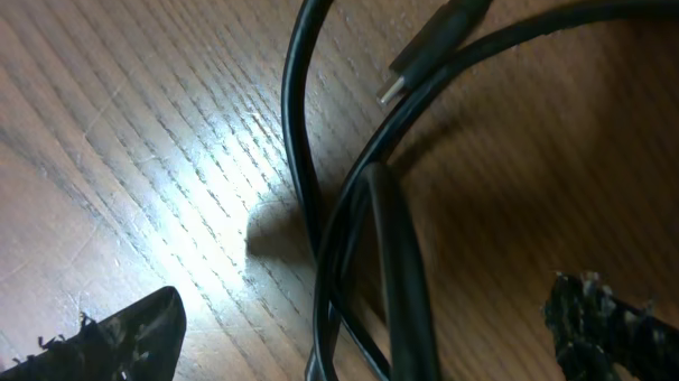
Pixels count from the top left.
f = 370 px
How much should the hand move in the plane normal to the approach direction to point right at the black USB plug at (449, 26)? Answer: 2.4 centimeters right, then 7.0 centimeters up
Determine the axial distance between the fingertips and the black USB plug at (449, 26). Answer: 3.0 centimeters
